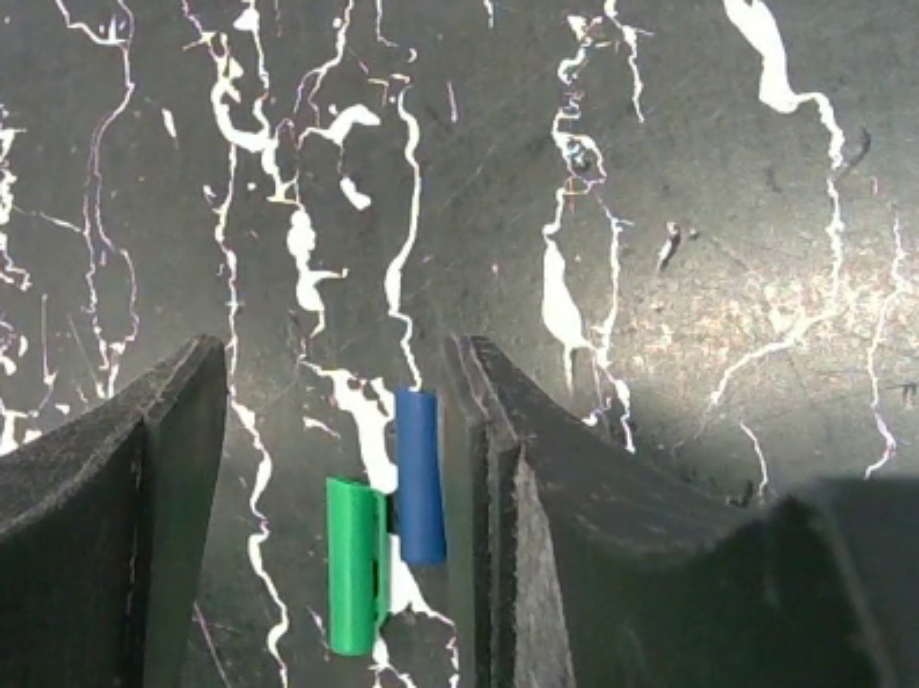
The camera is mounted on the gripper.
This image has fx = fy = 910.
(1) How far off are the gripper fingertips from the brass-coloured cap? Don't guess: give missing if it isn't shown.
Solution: missing
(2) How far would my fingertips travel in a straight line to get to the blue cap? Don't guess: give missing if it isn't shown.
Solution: 8.0 cm.
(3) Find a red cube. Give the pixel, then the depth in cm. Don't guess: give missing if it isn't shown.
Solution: missing
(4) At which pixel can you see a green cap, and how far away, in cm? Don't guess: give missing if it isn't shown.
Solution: (357, 566), 22.2 cm
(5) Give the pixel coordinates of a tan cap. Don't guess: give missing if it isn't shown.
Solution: missing
